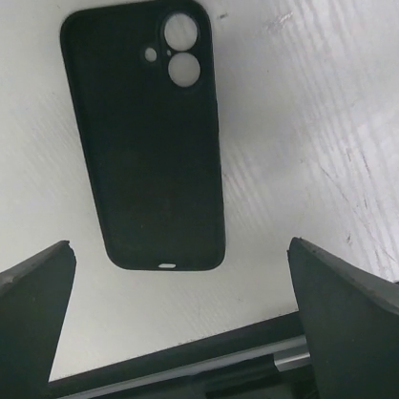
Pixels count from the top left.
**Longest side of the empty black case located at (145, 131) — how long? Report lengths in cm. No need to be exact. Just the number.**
15

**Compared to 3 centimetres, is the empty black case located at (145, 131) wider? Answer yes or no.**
yes

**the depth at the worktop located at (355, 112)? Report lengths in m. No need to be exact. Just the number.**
0.19

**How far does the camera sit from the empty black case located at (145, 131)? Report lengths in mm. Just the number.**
202

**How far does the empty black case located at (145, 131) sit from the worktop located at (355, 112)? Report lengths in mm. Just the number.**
108

